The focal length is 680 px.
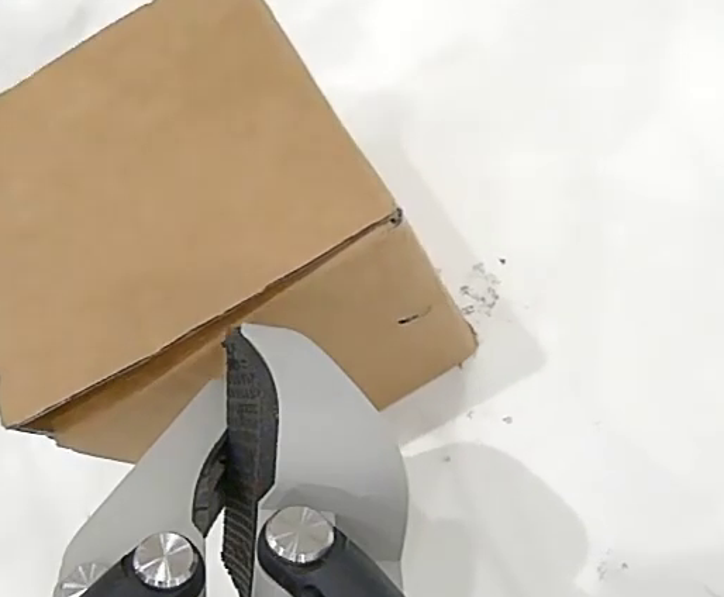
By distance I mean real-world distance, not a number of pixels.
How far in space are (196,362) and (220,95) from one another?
5.0 centimetres

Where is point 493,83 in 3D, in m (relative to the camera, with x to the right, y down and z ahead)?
(0.035, -0.060, 0.209)

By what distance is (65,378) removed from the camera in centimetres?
11.7

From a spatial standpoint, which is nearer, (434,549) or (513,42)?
(434,549)

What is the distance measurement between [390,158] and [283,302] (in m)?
0.109

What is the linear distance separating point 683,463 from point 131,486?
124 millimetres

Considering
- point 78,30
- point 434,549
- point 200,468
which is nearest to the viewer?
point 200,468

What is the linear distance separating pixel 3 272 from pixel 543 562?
0.136 metres

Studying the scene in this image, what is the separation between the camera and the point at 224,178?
118 millimetres

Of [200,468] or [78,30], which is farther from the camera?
[78,30]

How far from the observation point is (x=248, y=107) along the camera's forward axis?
4.82 inches

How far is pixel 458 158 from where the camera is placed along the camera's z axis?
20.5cm

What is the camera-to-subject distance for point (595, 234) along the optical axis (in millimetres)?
184

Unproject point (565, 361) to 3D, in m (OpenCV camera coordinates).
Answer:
(0.048, 0.017, 0.174)

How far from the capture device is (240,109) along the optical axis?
12.3 centimetres

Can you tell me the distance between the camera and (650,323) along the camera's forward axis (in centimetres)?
17.1

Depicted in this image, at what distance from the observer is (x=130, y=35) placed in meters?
0.143

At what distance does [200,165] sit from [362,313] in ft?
0.138

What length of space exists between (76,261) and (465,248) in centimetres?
10.7

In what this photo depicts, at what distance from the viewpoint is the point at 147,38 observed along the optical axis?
0.141 meters

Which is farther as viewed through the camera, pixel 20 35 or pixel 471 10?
pixel 20 35

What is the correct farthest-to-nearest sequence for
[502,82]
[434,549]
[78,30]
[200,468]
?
1. [78,30]
2. [502,82]
3. [434,549]
4. [200,468]

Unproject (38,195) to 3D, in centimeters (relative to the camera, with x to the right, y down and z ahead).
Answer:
(-6.8, -2.1, 13.3)
